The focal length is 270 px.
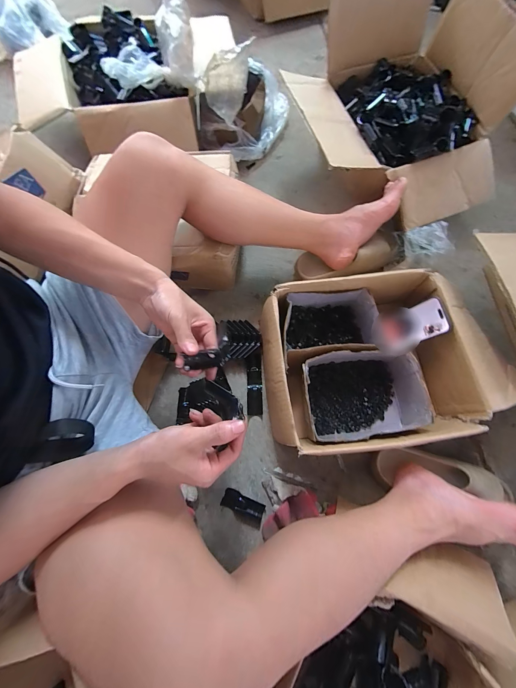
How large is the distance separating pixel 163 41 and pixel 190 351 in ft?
2.58

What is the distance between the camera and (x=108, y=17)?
0.72 meters

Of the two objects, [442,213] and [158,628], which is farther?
[442,213]

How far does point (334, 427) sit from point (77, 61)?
3.647 feet

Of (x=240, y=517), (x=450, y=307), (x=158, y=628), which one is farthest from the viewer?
(x=240, y=517)

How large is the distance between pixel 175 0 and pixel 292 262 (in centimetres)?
62.1

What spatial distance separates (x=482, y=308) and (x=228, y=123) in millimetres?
776

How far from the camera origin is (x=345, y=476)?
0.52 metres

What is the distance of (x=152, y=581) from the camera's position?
29.9 cm

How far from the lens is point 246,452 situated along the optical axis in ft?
1.79

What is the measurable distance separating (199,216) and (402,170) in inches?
17.96

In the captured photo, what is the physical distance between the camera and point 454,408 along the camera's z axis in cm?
48.4

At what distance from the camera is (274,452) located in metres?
0.55

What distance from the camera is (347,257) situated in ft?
1.83

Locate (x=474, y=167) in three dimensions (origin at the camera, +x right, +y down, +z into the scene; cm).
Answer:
(50.2, -40.5, 56.3)

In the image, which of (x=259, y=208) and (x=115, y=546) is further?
(x=259, y=208)

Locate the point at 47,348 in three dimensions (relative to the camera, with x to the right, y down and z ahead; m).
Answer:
(-0.282, 0.005, 0.385)

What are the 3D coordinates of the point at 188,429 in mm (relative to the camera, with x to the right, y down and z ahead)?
(-77, 99, 319)

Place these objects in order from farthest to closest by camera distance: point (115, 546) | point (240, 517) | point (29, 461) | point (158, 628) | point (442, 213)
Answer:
1. point (442, 213)
2. point (240, 517)
3. point (29, 461)
4. point (115, 546)
5. point (158, 628)

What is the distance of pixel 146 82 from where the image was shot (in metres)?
0.66

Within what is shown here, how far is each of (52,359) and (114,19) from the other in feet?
3.14

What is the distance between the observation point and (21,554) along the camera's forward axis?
30.5 cm

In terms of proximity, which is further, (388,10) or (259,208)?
(388,10)
